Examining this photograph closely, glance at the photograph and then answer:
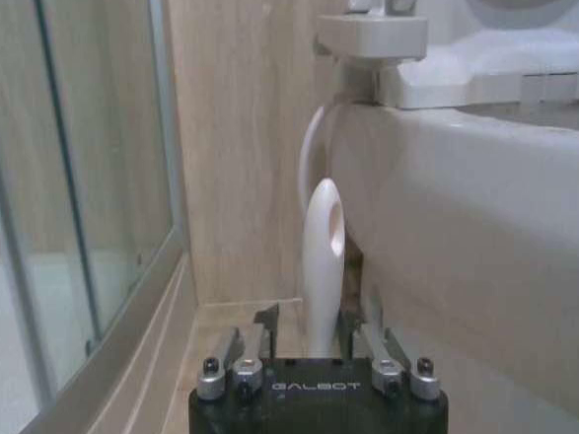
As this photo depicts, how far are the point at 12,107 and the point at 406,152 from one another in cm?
43.7

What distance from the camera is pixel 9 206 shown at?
34.8 cm

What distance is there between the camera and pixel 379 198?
1.460 feet

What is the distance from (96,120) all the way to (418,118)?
47.7cm

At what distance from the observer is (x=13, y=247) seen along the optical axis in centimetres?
35.6

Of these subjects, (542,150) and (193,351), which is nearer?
(542,150)

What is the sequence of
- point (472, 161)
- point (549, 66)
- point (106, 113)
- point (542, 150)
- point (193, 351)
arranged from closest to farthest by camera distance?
point (542, 150), point (472, 161), point (549, 66), point (106, 113), point (193, 351)

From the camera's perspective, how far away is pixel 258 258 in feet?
2.639

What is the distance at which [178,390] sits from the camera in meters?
0.583

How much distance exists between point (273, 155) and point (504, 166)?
21.70 inches

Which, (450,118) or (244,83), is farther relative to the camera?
(244,83)

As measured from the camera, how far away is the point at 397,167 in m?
0.401

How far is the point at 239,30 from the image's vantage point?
0.720 meters

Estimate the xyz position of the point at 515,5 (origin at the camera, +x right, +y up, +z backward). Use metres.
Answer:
(0.322, 0.227, -0.450)

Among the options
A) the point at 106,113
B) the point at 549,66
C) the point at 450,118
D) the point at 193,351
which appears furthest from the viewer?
the point at 193,351

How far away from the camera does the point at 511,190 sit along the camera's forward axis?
0.263 meters

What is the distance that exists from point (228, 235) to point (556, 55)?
65.6cm

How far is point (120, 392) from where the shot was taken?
20.09 inches

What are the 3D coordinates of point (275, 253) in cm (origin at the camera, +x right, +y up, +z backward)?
(-3.6, -7.0, -80.8)

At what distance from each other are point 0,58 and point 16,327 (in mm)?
217

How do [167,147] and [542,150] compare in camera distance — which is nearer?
[542,150]

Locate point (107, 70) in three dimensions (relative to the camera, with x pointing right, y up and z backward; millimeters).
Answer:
(-318, 191, -563)

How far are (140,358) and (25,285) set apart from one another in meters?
0.251
